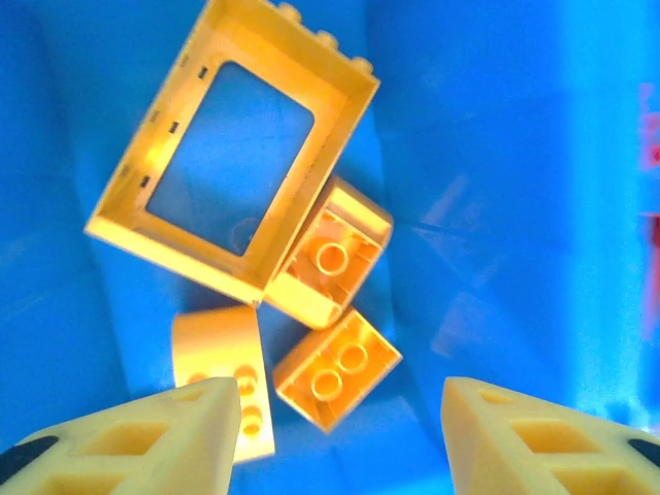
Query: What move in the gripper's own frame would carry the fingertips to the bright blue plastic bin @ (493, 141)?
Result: 40 millimeters to the right / 51 millimeters up / 41 millimeters forward
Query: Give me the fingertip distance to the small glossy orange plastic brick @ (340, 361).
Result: 82 millimeters
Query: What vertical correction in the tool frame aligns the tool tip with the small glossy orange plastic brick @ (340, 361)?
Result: 47 millimeters down
